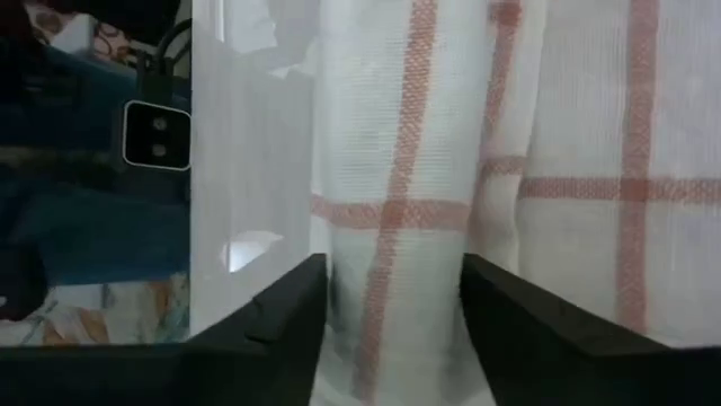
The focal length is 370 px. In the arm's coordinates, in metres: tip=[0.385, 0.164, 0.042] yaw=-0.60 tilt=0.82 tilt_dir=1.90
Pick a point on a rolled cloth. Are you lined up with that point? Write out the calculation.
Rolled cloth: at (388, 214)
Where the gripper would land, going straight down: (396, 267)
Error right in the image ≈ 0.006 m, ignoring height (the point only appears left of the landing spot because of the viewpoint)
Error up in the image ≈ 0.014 m
Image right, in the arm's axes = (cos(yaw), sin(yaw)) = (cos(-0.60), sin(-0.60)) = (0.825, -0.565)
Image up, in the arm's axes = (-sin(yaw), cos(yaw)) = (0.565, 0.825)
Move = error right × image right + error up × image up = 0.006 × (0.825, -0.565) + 0.014 × (0.565, 0.825) = (0.013, 0.008) m
New position = tip + move = (0.385, 0.164) + (0.013, 0.008) = (0.398, 0.172) m
Length of the move = √(0.013² + 0.008²) = 0.015 m
Lined up (within 0.02 m)? 0.015 < 0.02, so yes
